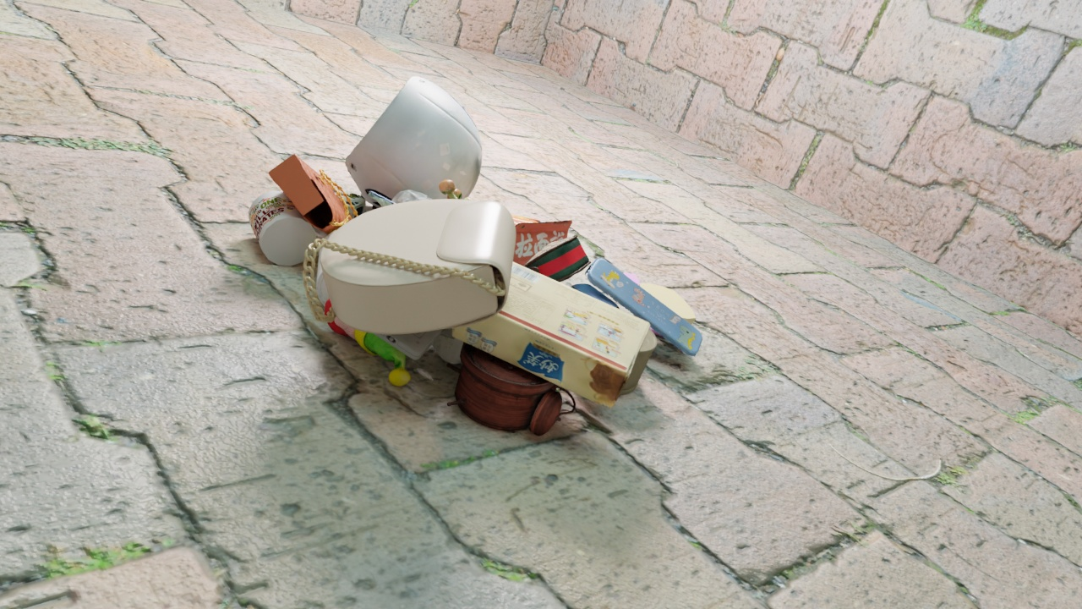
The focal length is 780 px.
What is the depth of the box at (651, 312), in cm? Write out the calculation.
Edge pixels: (590, 265), (700, 347)
True size parallel to the image plane ~ 21.4 cm
Size in the image = sqrt((700 - 590)**2 + (347 - 265)**2) = 137 px
Depth = focal length * true size / size in the image = 780 * 21.4 / 137 = 121.8 cm
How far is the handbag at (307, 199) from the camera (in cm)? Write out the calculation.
Edge pixels: (284, 160), (342, 225)
True size parallel to the image plane ~ 12.6 cm
Size in the image = sqrt((342 - 284)**2 + (225 - 160)**2) = 87 px
Depth = focal length * true size / size in the image = 780 * 12.6 / 87 = 113.0 cm
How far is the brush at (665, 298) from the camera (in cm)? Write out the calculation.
Edge pixels: (628, 272), (695, 322)
True size parallel to the image plane ~ 14.9 cm
Size in the image = sqrt((695 - 628)**2 + (322 - 272)**2) = 84 px
Depth = focal length * true size / size in the image = 780 * 14.9 / 84 = 138.4 cm
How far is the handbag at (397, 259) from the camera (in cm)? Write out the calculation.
Edge pixels: (304, 278), (512, 257)
True size parallel to the image plane ~ 23.4 cm
Size in the image = sqrt((512 - 304)**2 + (278 - 257)**2) = 209 px
Depth = focal length * true size / size in the image = 780 * 23.4 / 209 = 87.3 cm
